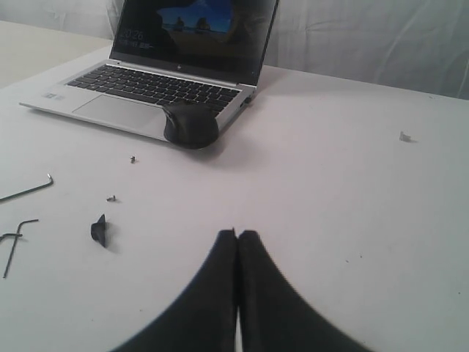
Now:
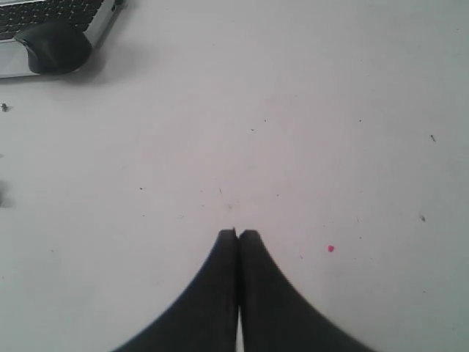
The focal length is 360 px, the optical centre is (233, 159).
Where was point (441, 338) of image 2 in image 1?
out of view
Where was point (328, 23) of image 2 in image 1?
[438, 181]
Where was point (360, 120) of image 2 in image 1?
[462, 293]
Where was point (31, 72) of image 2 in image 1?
[163, 138]
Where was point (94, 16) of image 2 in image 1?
[224, 107]
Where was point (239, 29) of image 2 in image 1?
[349, 158]
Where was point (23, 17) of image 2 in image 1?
[167, 89]
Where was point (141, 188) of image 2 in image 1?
hidden
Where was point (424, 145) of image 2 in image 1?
out of view
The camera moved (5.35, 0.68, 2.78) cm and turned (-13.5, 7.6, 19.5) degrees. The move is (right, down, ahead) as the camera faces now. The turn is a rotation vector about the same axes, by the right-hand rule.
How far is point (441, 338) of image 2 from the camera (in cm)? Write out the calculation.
In image 1: out of view, so can't triangulate
Depth by eye ≈ 19.0 cm
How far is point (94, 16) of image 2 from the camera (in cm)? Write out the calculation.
In image 1: (224, 107)
Lens distortion: small
Corrected for the turn = (224, 107) rotated by (13.5, -7.6, -19.5) degrees = (141, 31)
Shift in x = 141 - 94 = 47 px
Pixels from centre = 141 - 233 = -92 px
Depth = (focal length × move right - pixels from centre × move ahead) / shift = (360 × 5.35 - (-92) × 2.78) / 47 = (1926 - (-255.76)) / 47 = 2181.76 / 47 = 46.4 cm
